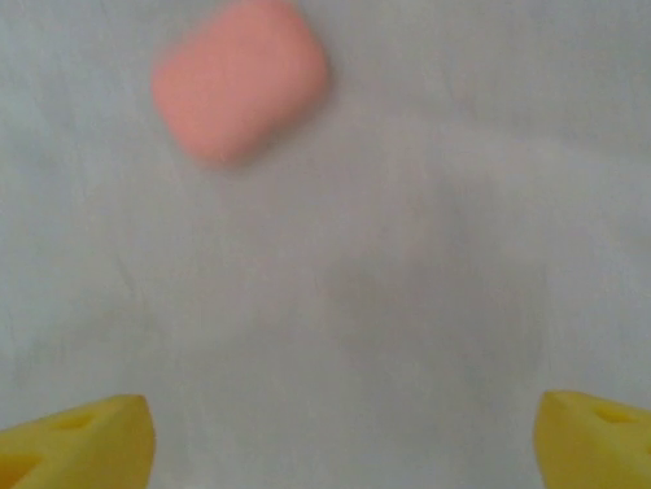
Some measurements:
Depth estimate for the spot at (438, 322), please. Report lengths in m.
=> Approximately 0.177 m.
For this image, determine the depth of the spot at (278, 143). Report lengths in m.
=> Around 0.187 m.
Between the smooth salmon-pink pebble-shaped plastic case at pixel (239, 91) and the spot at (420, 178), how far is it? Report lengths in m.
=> They're about 0.068 m apart.
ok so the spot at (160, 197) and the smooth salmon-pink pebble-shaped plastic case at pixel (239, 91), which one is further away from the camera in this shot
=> The spot at (160, 197) lies farther out.
